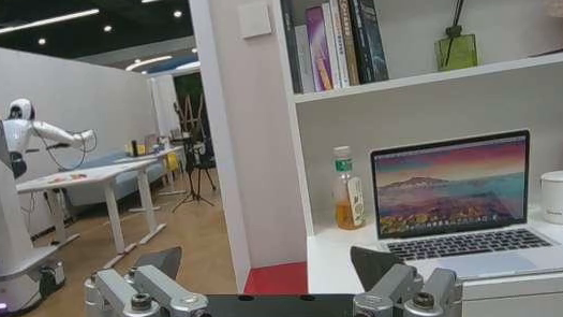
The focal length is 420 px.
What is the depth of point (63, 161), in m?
5.169
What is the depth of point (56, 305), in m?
2.834
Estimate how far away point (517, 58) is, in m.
1.125
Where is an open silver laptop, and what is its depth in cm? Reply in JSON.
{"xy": [454, 192], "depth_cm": 85.0}
